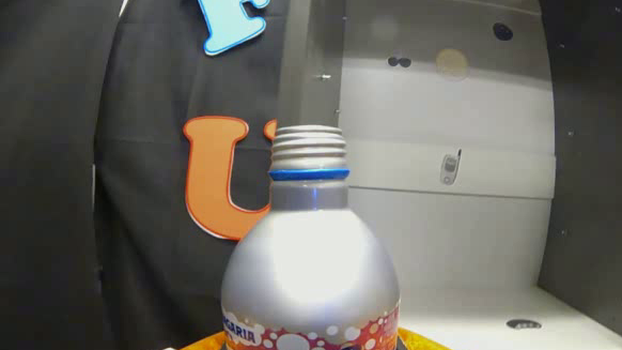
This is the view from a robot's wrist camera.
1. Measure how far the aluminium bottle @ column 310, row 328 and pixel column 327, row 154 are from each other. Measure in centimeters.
roughly 6.0 centimeters
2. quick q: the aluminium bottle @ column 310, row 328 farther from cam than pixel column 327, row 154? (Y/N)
N.
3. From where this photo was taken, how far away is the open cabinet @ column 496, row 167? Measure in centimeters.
That's 45.1 centimeters.
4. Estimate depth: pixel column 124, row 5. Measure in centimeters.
Depth: 74.0 centimeters.
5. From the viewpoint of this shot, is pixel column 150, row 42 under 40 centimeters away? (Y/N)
N.
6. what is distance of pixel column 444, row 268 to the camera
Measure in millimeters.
Its depth is about 455 millimeters.
